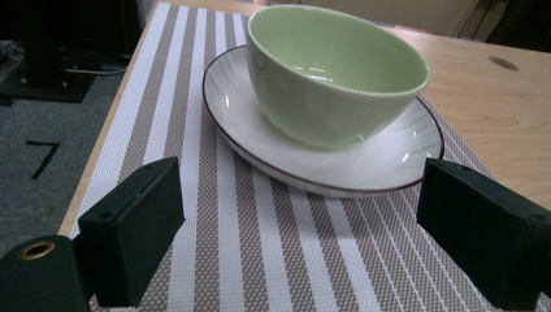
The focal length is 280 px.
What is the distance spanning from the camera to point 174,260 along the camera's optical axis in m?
0.137

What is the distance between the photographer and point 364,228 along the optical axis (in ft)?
0.570

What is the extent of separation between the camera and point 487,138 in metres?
0.283

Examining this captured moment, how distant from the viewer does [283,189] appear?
182 millimetres

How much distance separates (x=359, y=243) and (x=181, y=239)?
10.0cm

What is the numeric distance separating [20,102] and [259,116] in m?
1.272

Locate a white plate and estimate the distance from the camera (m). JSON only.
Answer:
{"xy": [325, 167], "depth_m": 0.199}

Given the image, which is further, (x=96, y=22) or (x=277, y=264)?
(x=96, y=22)

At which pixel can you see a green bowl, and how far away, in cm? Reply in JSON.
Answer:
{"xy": [335, 72], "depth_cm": 24.2}

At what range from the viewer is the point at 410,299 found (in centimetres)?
14.7

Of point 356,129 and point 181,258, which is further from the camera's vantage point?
point 356,129

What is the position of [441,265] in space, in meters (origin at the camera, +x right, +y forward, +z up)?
(0.098, 0.166, -0.065)

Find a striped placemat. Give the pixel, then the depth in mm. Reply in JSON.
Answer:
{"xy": [272, 259], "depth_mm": 148}

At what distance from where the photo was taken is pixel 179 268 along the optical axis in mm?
136

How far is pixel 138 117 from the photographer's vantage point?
20.3 centimetres

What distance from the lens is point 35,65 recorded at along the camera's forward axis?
1099 mm

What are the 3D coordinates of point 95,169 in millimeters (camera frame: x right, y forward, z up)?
(-106, 165, -8)

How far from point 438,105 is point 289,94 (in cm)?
23.1

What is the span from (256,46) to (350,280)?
0.136 metres

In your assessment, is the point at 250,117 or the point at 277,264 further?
the point at 250,117
